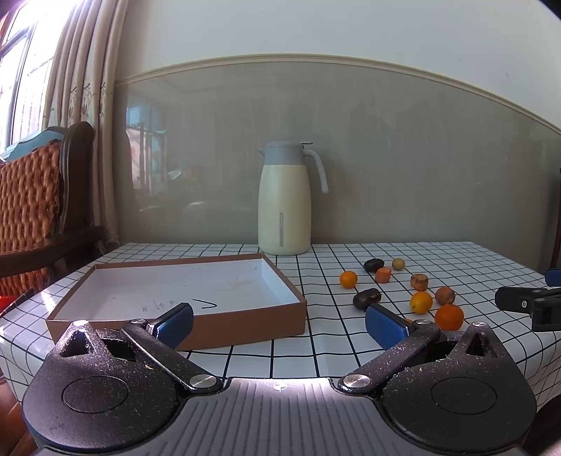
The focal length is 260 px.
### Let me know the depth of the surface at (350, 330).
Maybe 31.9 cm.

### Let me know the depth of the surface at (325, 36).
Maybe 62.7 cm.

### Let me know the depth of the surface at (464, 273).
Maybe 48.3 cm.

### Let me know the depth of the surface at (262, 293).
Maybe 43.1 cm.

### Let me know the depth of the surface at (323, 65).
Maybe 64.4 cm.

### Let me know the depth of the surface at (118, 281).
Maybe 41.8 cm.

